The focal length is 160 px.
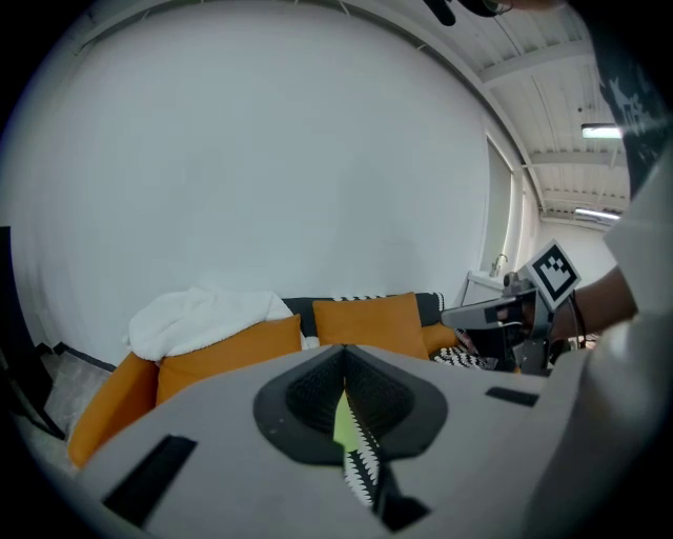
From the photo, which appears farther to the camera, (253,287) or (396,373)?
(253,287)

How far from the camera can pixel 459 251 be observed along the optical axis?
103.1 centimetres

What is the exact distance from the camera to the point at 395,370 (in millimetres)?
68

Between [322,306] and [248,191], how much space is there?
0.540m

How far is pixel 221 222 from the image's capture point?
0.520 meters

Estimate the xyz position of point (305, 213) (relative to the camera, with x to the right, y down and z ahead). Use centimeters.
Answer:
(-13.2, -22.6, 62.7)

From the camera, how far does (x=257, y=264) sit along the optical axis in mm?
600

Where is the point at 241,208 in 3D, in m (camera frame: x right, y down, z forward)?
(-0.371, -0.228, 0.537)

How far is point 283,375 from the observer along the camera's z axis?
0.063 m

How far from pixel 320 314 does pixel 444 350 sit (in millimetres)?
739

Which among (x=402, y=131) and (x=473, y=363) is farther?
(x=402, y=131)

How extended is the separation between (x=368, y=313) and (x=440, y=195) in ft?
2.832

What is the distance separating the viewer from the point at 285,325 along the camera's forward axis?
52.1 cm

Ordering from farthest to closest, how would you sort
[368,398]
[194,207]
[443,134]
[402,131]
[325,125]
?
1. [443,134]
2. [402,131]
3. [325,125]
4. [194,207]
5. [368,398]

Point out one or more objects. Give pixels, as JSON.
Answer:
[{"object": "book", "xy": [343, 423]}]

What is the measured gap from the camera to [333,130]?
0.579 metres

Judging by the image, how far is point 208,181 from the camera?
467mm

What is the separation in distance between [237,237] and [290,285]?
0.295m
